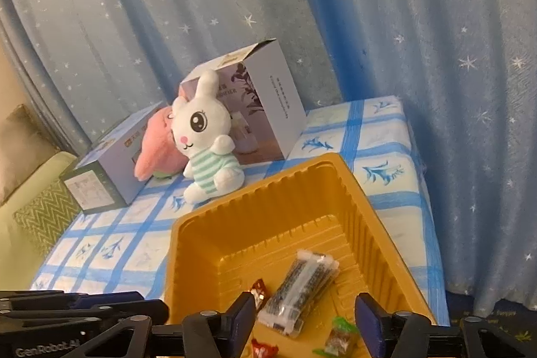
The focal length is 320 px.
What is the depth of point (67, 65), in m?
0.948
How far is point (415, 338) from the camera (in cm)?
8.0
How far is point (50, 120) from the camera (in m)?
1.197
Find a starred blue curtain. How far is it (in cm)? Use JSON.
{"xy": [517, 99], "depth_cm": 42.2}
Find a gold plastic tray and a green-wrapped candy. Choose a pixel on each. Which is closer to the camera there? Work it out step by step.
Gold plastic tray: at (187, 236), depth: about 36.2 cm
Green-wrapped candy: at (340, 339), depth: about 25.2 cm
Comparison: 25.2 < 36.2
Closer to the camera: green-wrapped candy
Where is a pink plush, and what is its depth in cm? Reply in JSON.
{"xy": [157, 151], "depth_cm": 55.8}
